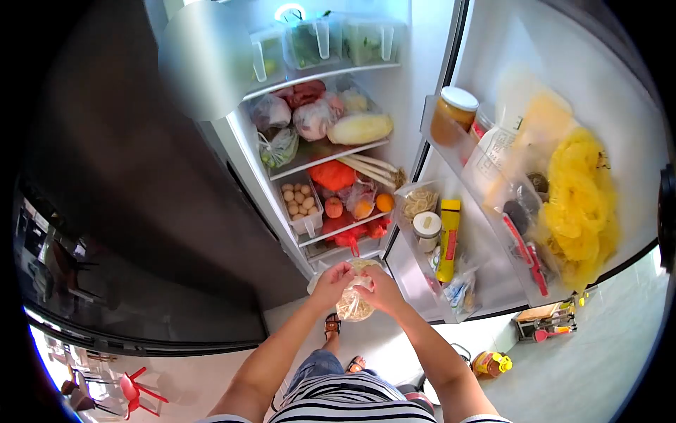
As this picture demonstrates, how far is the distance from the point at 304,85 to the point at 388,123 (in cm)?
29.8

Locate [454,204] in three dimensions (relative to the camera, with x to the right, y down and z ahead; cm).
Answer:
(29.2, -3.9, 53.1)

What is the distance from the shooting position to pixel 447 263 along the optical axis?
529 millimetres

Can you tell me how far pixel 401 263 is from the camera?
1266mm

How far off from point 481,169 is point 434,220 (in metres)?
0.321

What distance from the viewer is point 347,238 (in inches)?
40.40

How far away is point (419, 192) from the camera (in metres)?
0.629

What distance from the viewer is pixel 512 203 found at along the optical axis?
242mm

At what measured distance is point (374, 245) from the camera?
1.382m

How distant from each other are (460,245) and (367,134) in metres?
0.456

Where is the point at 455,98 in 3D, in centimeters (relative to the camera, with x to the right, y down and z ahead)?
(19.0, -20.9, 29.9)

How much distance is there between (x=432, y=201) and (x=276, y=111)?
1.830 ft

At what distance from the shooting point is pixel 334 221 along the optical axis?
1.010m

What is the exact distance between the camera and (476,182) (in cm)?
31.6

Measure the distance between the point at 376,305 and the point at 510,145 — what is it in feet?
1.355

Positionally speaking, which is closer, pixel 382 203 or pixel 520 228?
pixel 520 228

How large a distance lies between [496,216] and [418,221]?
12.51 inches

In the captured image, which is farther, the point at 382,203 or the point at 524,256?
the point at 382,203

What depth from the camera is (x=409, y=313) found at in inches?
16.44

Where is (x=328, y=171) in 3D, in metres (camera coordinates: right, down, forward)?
(-0.068, -0.185, 0.834)
